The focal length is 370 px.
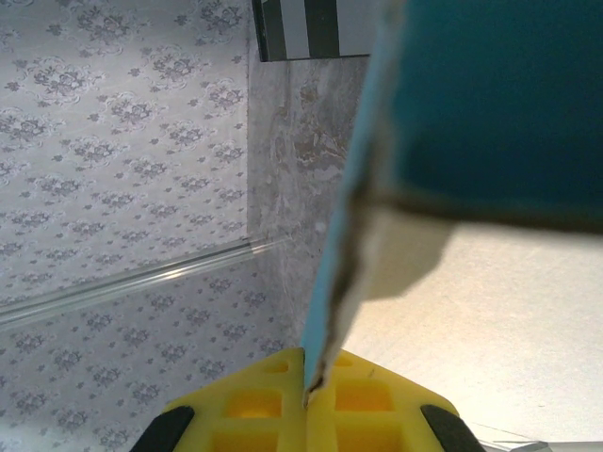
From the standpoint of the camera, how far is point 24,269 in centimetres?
66.9

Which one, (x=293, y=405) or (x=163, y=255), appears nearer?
(x=293, y=405)

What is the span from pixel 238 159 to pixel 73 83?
27.2cm

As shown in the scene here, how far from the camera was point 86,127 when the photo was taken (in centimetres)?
48.6

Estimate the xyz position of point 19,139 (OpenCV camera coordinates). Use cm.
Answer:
(-36.2, -11.1, 46.5)

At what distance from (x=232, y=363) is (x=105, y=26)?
62.2 centimetres

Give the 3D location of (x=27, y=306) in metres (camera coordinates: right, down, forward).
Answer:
(-0.561, 0.163, 0.743)

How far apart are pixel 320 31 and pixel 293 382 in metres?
0.192

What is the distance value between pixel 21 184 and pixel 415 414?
2.062 feet

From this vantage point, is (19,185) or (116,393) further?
(116,393)

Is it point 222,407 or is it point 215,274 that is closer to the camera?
point 222,407

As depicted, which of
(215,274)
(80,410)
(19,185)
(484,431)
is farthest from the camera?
(215,274)

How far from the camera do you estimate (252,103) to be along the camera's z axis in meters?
0.528

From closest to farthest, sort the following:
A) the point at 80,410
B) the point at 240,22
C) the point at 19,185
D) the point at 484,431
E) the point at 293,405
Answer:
the point at 293,405 → the point at 484,431 → the point at 240,22 → the point at 19,185 → the point at 80,410

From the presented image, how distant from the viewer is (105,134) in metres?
0.505

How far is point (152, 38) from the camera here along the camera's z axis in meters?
0.425

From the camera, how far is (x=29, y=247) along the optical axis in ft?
2.059

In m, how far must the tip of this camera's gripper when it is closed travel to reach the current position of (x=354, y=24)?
0.154

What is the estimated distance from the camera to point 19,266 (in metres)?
0.657

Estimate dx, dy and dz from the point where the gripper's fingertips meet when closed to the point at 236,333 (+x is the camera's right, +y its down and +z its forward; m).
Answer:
(-0.143, 0.196, 0.698)

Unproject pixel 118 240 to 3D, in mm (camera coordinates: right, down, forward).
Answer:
(-356, 27, 707)

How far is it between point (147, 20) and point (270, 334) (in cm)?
61.8

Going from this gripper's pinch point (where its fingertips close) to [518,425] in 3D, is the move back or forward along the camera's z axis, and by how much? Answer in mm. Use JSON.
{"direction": "forward", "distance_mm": 91}

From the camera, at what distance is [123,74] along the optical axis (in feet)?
1.470

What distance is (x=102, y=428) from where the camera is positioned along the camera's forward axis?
26.32 inches

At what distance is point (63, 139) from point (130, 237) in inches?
10.39

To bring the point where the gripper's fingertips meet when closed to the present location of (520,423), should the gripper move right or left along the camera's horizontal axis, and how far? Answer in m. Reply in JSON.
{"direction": "right", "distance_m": 0.108}
